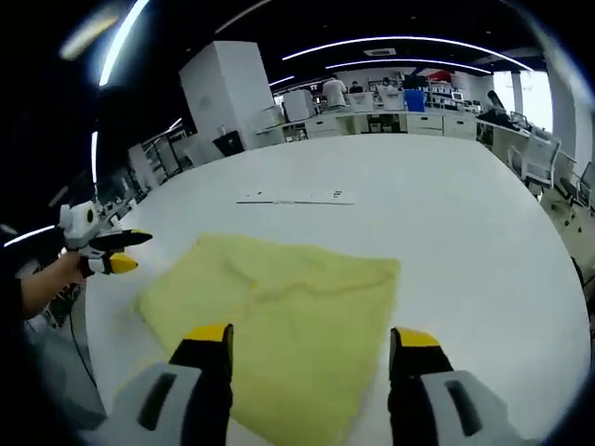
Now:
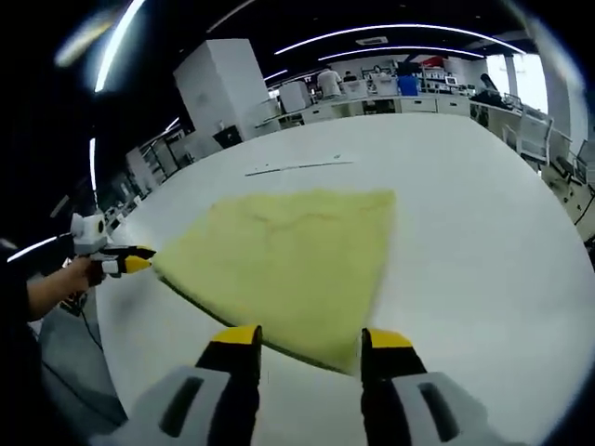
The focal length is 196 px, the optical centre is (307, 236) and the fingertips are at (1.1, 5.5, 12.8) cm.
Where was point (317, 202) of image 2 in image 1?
[311, 264]
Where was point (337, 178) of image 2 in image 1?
[334, 227]
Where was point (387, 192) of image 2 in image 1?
[389, 261]
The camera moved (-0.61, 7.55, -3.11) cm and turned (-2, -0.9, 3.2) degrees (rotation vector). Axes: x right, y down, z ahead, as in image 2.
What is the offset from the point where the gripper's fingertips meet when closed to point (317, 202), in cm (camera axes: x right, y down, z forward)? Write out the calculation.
In image 1: (311, 264)
Lens distortion: small
Corrected for the turn = (311, 264) rotated by (2, 0.9, -3.2) degrees = (315, 257)
Disparity in y = 257 - 202 = 55 px
Pixels from centre = 257 - 236 = 21 px
Depth = (focal length * move down - pixels from centre * move ahead) / disparity = (196 * 7.55 - 21 * (-3.11)) / 55 = (1479.8 - (-65.31)) / 55 = 1545.11 / 55 = 28.1 cm
Right of the camera: about 1.5 cm
Down from the camera: about -5.1 cm
Offset = (right, down, depth) - fingertips = (1.5, -5.1, 28.1) - (1.1, 5.5, 12.8) = (0.4, -10.6, 15.3) cm
Would the fingertips close on that exact spot? no
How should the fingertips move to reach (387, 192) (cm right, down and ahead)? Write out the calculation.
In image 1: (389, 261)
Lens distortion: too large to triangulate
Depth by eye: about 25.0 cm
Right of the camera: about 11.0 cm
Down from the camera: about -6.1 cm
Offset = (right, down, depth) - fingertips = (11.0, -6.1, 25.0) - (1.1, 5.5, 12.8) = (9.9, -11.6, 12.2) cm
Would the fingertips close on that exact spot? no
